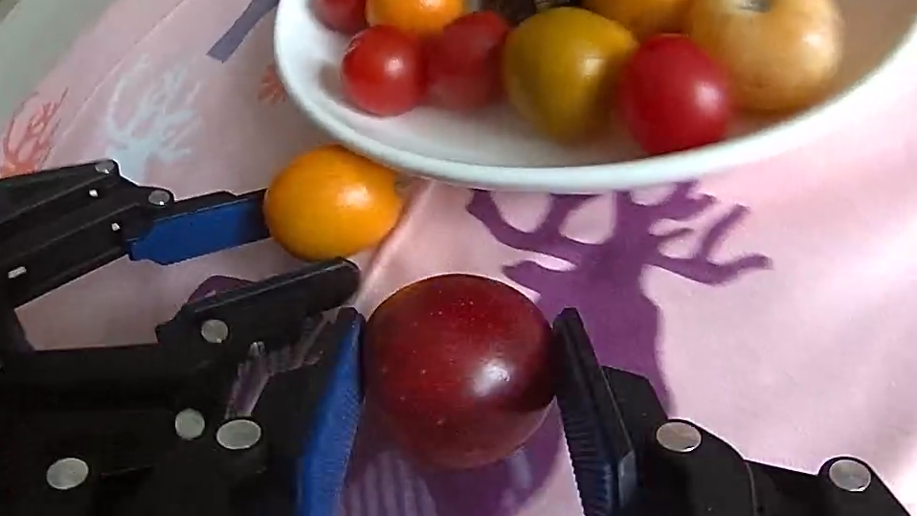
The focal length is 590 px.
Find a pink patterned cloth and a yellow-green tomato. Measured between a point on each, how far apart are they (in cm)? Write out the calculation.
Pink patterned cloth: pixel (790, 328), depth ≈ 12.3 cm
Yellow-green tomato: pixel (561, 60), depth ≈ 14.6 cm
Difference in the image plane ≈ 8.5 cm
Depth difference = 14.6 − 12.3 = 2.3 cm
Straight-line distance = √(difference in the image plane² + depth difference²) = √(8.5² + 2.3²) = 8.8 cm
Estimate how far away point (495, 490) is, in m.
0.126
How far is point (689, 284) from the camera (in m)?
0.139
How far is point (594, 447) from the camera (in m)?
0.079
